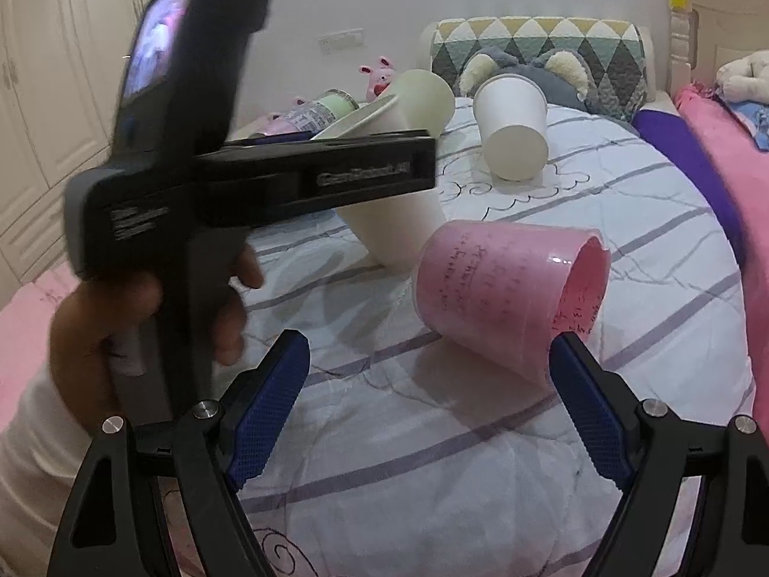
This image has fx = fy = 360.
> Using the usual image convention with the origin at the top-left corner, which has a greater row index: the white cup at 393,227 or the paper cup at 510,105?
The white cup
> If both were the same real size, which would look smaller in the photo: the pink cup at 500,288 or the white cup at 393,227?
The white cup
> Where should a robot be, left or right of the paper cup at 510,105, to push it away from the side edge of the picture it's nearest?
Right
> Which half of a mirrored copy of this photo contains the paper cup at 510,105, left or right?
Left
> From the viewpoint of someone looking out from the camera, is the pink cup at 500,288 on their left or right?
Right
